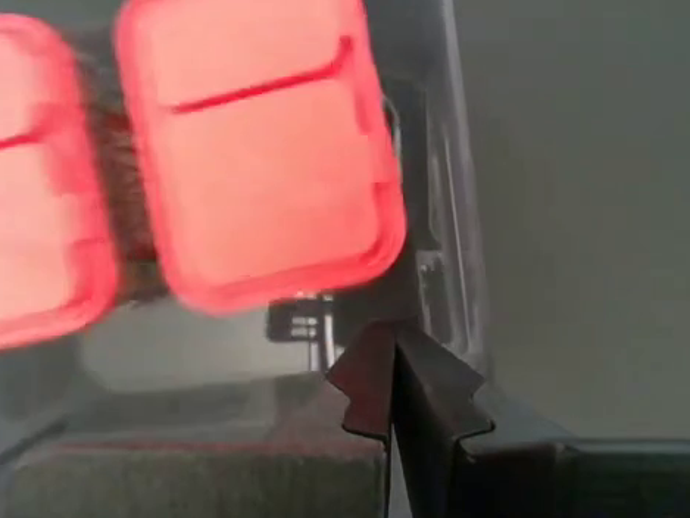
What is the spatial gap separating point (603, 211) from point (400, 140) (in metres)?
0.075

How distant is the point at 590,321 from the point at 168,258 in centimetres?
14.4

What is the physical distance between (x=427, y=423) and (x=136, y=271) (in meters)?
0.073

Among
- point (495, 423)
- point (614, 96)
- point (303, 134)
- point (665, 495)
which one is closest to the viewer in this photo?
point (665, 495)

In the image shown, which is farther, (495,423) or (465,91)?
(465,91)

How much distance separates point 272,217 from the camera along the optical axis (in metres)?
0.091

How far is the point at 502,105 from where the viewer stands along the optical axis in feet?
0.551

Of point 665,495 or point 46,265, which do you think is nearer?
point 665,495

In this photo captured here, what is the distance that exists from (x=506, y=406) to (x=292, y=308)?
119 millimetres

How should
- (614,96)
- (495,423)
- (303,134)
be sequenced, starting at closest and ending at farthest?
(495,423) < (303,134) < (614,96)

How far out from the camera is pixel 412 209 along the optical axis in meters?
0.171

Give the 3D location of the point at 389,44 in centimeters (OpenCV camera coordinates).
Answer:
(1.6, -7.7, 17.1)

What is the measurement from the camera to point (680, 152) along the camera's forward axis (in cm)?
16.2

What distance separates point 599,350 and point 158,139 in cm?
15.8

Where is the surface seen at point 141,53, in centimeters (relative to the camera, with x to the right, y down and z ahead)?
(-3.9, -3.9, 9.1)

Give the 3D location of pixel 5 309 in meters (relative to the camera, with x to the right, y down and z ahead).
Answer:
(-0.071, 0.011, 0.099)

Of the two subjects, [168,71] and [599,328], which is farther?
[599,328]

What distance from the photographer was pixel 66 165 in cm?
9.8

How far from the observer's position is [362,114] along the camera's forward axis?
0.297 feet

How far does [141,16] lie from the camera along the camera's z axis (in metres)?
0.091

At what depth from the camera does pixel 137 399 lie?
18.7cm

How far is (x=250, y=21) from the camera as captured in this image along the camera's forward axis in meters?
0.088

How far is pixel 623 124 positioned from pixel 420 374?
0.137 metres
